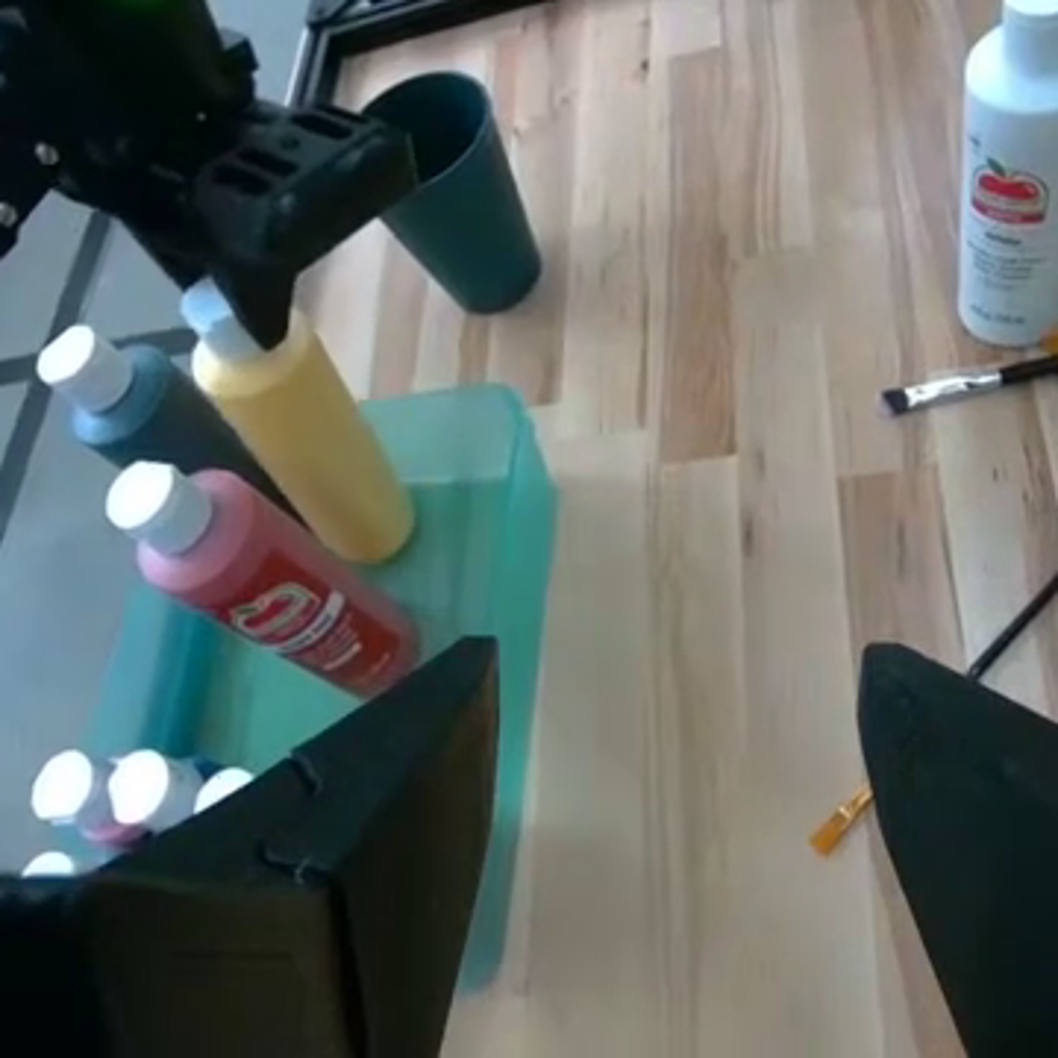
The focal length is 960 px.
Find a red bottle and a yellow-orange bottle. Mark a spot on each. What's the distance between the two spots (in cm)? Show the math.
Red bottle: at (230, 556), depth ~ 33.3 cm
Yellow-orange bottle: at (277, 392), depth ~ 36.2 cm
Offset across the image ~ 6.2 cm
Depth offset = 36.2 - 33.3 = 2.9 cm
Straight-line distance = sqrt(offset across the image**2 + depth offset**2) = sqrt(6.2**2 + 2.9**2) = 6.8 cm
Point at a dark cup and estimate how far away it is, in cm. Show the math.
Position in the image: (459, 221)
Opposite edges: (413, 81), (486, 314)
Apparent size = sqrt((486 - 413)**2 + (314 - 81)**2) = 244 px
Actual size ~ 12.1 cm
Distance from the camera = focal length * actual size / apparent size = 960 * 12.1 / 244 = 47.6 cm
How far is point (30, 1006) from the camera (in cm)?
3.5
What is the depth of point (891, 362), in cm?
44.3
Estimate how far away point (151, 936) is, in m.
0.039
